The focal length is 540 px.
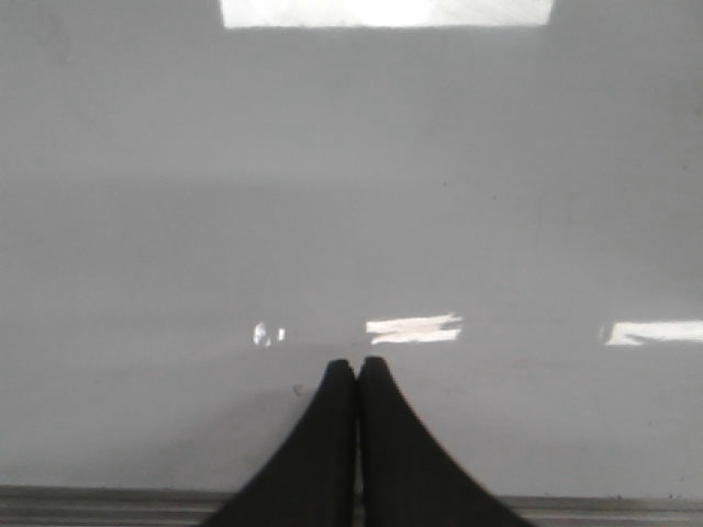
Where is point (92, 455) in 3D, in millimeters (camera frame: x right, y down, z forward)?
(-71, 55, 146)

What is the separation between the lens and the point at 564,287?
155 millimetres

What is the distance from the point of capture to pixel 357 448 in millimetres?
94

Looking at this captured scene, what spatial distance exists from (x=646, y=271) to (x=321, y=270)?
0.306 feet

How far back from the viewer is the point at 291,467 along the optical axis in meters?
0.075

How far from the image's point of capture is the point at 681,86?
0.513 feet

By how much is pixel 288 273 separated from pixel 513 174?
70mm

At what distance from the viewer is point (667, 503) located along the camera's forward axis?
14.9 cm

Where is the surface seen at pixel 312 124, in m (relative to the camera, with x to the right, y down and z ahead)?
(-0.012, -0.036, 0.152)

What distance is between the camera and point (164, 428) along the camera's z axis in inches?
5.83

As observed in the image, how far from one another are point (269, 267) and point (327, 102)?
0.049 metres

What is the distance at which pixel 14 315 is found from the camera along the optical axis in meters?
0.148

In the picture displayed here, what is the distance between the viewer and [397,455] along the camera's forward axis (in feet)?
0.251

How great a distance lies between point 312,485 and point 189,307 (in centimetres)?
9.1

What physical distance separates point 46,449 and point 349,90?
12.8cm

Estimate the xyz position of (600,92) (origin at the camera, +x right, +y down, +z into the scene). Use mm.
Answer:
(70, -46, 155)

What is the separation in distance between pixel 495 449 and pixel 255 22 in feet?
0.450

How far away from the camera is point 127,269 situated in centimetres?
15.0
